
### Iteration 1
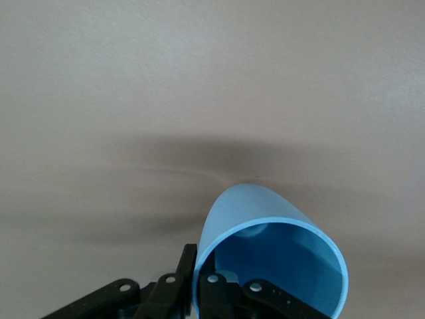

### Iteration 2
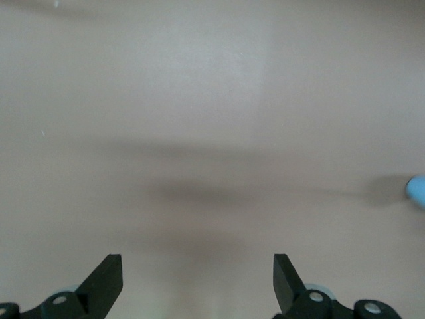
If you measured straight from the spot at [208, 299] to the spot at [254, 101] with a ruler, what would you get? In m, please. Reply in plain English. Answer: Going straight from the spot at [208, 299] to the spot at [254, 101] covers 0.494 m.
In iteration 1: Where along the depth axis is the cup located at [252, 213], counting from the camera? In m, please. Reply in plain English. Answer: The depth of the cup located at [252, 213] is 0.132 m.
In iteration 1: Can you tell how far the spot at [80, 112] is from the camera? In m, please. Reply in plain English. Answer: The distance between the lens and the spot at [80, 112] is 0.215 m.
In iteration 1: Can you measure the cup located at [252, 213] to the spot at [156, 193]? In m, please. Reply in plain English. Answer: The real-world distance between the cup located at [252, 213] and the spot at [156, 193] is approximately 0.131 m.
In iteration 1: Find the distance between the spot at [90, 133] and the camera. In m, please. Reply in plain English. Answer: The spot at [90, 133] is at a depth of 0.220 m.
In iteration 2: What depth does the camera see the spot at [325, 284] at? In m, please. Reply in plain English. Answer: The spot at [325, 284] sits 0.645 m from the camera.
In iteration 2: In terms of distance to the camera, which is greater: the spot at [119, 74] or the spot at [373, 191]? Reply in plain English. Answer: As for the spot at [119, 74] and the spot at [373, 191], the farther away is the spot at [373, 191].
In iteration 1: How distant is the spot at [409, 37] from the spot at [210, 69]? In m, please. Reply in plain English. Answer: The spot at [210, 69] and the spot at [409, 37] are 0.176 m apart.
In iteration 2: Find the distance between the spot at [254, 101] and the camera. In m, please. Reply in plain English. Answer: The spot at [254, 101] has a depth from the camera of 0.527 m.
